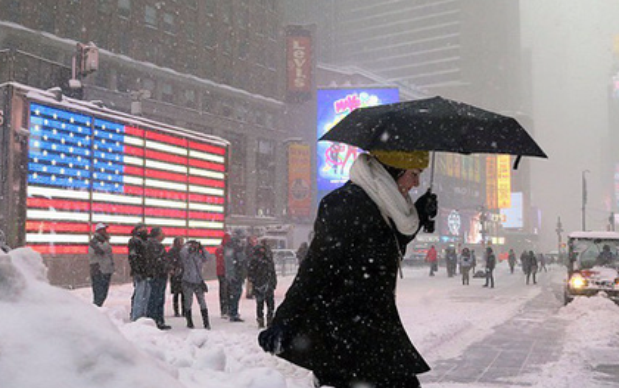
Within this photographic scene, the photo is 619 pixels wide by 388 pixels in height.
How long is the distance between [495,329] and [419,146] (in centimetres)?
1084

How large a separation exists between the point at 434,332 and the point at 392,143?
895cm

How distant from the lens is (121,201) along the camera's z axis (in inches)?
863

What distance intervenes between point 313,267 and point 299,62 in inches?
2421

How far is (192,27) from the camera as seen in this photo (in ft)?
184

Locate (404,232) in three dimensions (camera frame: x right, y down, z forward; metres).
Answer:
(0.45, 0.18, 2.91)

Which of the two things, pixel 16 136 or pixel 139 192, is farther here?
pixel 139 192

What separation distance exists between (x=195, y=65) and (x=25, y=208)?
39136mm

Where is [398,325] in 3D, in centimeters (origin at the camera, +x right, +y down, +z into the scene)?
(42, 62, 292)

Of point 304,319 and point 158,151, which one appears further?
point 158,151

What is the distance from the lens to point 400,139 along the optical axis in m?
3.06

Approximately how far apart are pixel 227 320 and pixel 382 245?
11.2m

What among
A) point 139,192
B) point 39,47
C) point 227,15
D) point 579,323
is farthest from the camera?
point 227,15

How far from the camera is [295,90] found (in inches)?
2477

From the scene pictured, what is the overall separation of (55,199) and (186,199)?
6122mm

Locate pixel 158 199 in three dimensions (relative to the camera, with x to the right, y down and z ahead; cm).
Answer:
(-556, 23, 2345)

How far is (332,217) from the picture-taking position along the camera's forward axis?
9.32ft

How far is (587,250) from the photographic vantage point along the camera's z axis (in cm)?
1867

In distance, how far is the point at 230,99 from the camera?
58790mm

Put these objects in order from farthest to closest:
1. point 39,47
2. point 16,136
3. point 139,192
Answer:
point 39,47, point 139,192, point 16,136

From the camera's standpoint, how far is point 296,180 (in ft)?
196

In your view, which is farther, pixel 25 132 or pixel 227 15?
pixel 227 15

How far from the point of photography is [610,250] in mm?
18361
